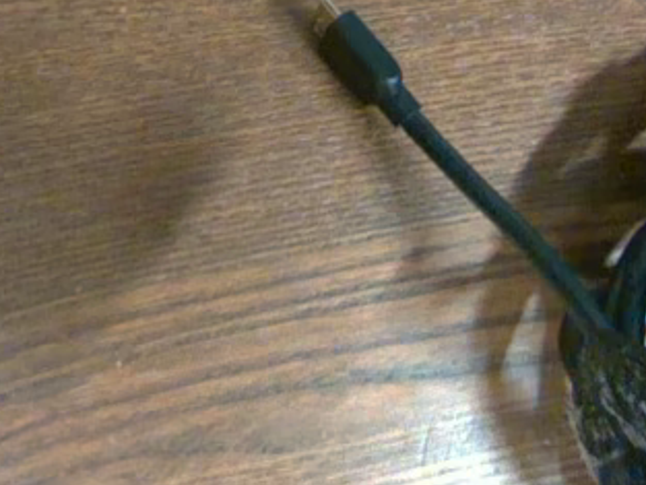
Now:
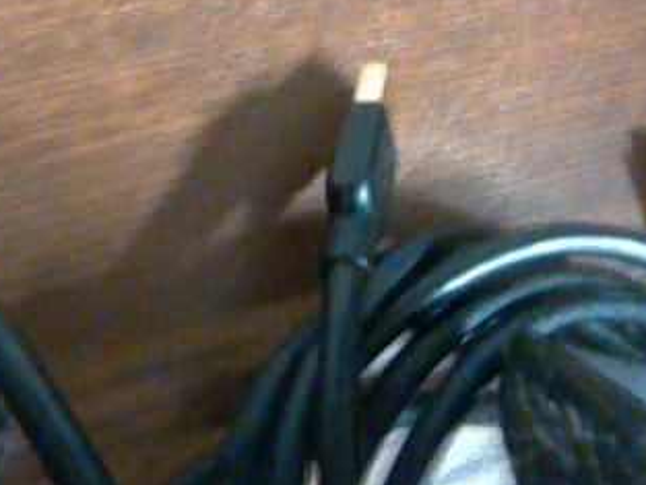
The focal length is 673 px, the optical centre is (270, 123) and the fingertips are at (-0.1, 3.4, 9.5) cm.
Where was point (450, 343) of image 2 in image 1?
out of view
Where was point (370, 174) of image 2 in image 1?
out of view
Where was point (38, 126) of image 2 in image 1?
[489, 67]
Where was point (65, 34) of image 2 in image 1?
[505, 9]
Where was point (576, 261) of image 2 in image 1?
out of view
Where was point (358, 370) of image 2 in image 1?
out of view
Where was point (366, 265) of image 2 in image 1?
out of view
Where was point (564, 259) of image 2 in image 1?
out of view
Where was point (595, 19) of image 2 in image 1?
out of view
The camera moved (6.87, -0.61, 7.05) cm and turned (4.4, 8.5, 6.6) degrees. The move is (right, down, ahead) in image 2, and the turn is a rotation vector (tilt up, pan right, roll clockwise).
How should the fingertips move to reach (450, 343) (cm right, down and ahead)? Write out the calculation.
In image 1: out of view, so can't triangulate
Estimated depth ~ 10.1 cm
Right of the camera = (x - centre x) * depth / focal length = (450 - 270) * 10.1 / 673 = 2.7 cm
Down from the camera = (y - centre y) * depth / focal length = (343 - 123) * 10.1 / 673 = 3.3 cm
From the fingertips = (right, down, depth) - fingertips = (2.7, 3.3, 10.1) - (-0.1, 3.4, 9.5) = (2.8, -0.1, 0.6) cm
Between the fingers? maybe
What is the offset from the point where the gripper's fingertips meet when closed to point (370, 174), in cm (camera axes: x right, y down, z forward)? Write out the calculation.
In image 1: out of view, so can't triangulate
Estimated depth ~ 10.1 cm
Right of the camera = (x - centre x) * depth / focal length = (370 - 270) * 10.1 / 673 = 1.5 cm
Down from the camera = (y - centre y) * depth / focal length = (174 - 123) * 10.1 / 673 = 0.8 cm
From the fingertips = (right, down, depth) - fingertips = (1.5, 0.8, 10.1) - (-0.1, 3.4, 9.5) = (1.6, -2.6, 0.6) cm
Between the fingers? no
